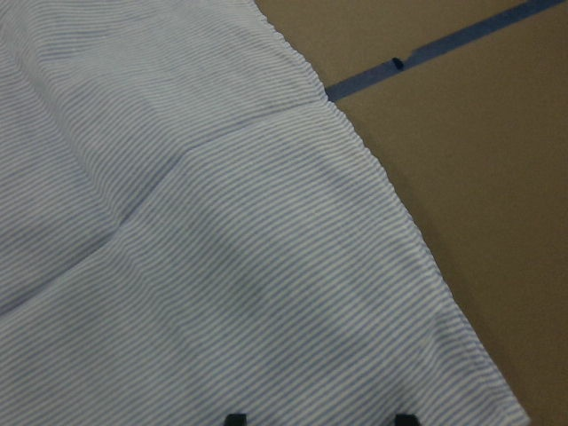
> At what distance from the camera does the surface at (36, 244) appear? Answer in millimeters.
About 182 mm.
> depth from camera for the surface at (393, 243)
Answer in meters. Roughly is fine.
About 0.17 m.
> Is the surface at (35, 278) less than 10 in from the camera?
Yep.
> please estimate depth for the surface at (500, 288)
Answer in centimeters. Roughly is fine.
About 17 cm.
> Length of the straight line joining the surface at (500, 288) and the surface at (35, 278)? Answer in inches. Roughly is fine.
About 8 in.
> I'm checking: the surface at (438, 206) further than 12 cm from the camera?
Yep.
